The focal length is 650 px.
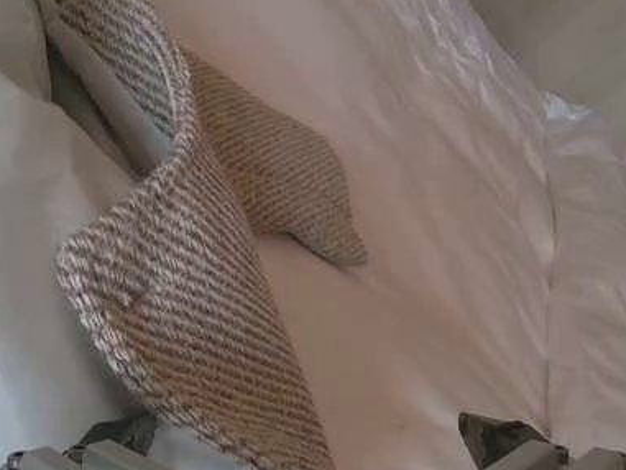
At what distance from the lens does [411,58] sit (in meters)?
0.84

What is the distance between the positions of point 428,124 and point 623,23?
9.722 ft

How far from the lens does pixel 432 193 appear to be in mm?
590

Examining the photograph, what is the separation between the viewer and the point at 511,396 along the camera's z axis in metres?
0.47

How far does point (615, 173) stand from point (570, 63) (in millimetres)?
2448

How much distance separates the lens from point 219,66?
18.08 inches

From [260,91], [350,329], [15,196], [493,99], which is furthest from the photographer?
[493,99]

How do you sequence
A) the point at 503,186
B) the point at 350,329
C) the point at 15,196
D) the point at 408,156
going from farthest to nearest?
the point at 503,186 > the point at 408,156 > the point at 350,329 > the point at 15,196

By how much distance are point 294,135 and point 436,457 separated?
0.738ft

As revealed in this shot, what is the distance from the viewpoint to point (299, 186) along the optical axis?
1.282 ft

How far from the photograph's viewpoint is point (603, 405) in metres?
0.52

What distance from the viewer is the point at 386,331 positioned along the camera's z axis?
1.299 ft

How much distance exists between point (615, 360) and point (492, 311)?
143 millimetres

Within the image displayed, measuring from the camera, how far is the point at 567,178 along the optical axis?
1.03 meters

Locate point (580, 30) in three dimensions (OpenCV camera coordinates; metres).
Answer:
(1.295, -0.989, 3.247)

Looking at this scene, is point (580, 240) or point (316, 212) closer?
point (316, 212)

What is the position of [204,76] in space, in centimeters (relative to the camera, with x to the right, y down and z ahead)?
(-6.7, -9.8, 40.3)

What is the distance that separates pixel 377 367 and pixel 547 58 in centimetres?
333.0

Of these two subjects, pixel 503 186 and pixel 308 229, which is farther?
pixel 503 186

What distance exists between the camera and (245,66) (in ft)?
1.59

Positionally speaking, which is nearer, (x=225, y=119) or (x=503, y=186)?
(x=225, y=119)

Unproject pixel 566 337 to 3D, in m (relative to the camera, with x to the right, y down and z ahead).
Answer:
(0.231, 0.094, 0.594)

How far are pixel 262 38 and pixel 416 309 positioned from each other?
253 mm
